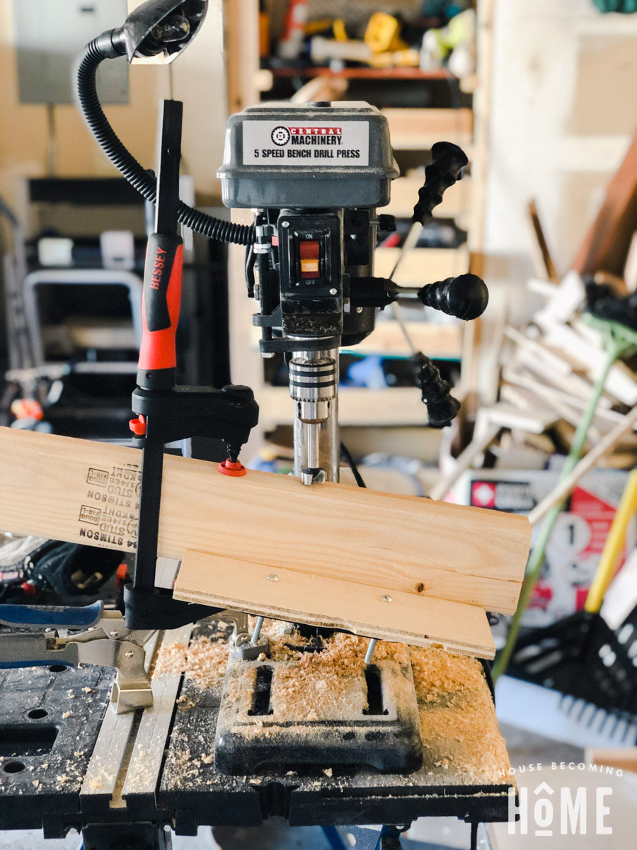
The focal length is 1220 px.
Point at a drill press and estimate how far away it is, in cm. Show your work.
Pixel: (311, 326)
Edge pixels: (317, 760), (332, 107)
Apparent size = sqrt((332 - 317)**2 + (760 - 107)**2) = 653 px
Physical size ~ 57.0 cm
Depth = focal length * physical size / apparent size = 1220 * 57.0 / 653 = 106.5 cm
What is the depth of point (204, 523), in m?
1.101
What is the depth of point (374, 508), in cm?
110.7
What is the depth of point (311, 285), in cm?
106.3
